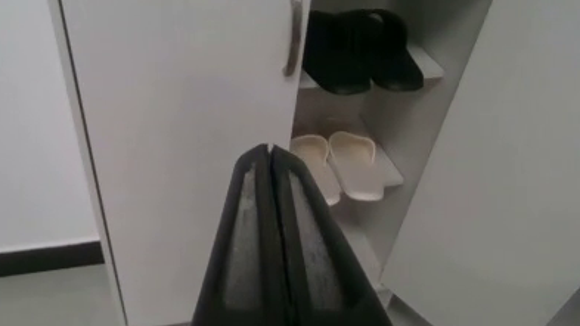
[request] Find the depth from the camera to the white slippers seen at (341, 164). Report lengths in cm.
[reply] ~75.8 cm
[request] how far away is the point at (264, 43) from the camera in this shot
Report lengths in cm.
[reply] ~46.7 cm
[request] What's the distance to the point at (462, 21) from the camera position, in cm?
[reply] ~60.4 cm
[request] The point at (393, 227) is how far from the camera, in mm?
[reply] ~809 mm
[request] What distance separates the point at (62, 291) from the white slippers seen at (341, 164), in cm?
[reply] ~57.6 cm
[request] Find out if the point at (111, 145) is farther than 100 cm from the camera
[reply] No
